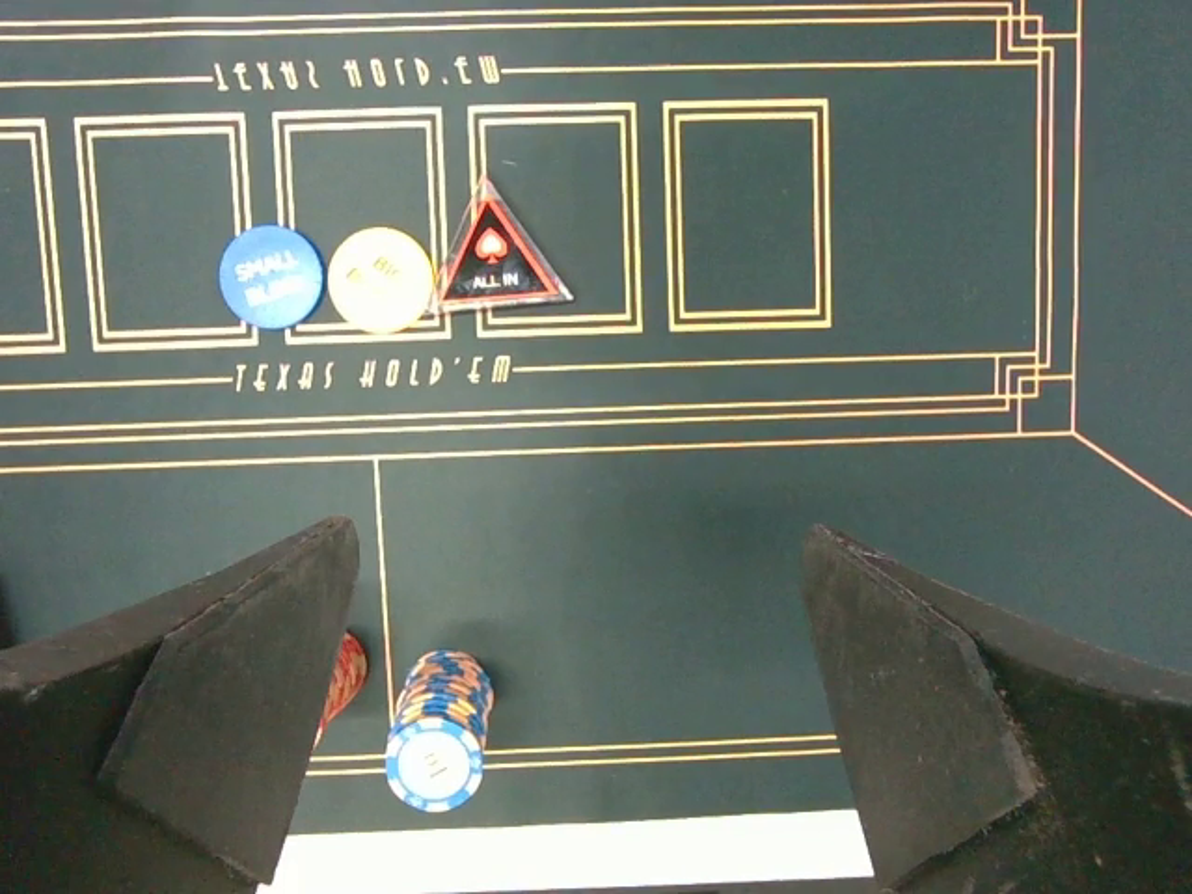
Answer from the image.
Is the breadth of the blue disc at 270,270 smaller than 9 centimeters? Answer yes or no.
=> yes
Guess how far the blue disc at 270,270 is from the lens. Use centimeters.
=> 34.2 centimeters
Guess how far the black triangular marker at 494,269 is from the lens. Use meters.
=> 0.343 meters
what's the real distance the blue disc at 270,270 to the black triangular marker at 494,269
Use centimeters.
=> 10.5 centimeters
